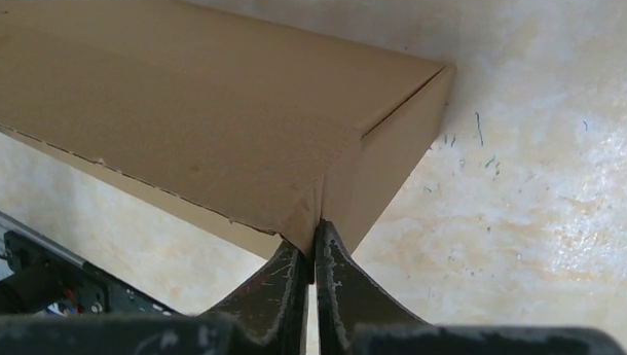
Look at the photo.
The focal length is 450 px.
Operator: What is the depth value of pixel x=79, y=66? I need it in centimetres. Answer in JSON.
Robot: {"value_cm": 17.9}
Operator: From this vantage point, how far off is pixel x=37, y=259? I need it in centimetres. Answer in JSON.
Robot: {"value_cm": 63.5}
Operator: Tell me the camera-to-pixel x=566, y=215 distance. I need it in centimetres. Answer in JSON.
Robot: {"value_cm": 30.7}
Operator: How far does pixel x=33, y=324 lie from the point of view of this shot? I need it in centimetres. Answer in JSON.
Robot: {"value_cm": 3.4}
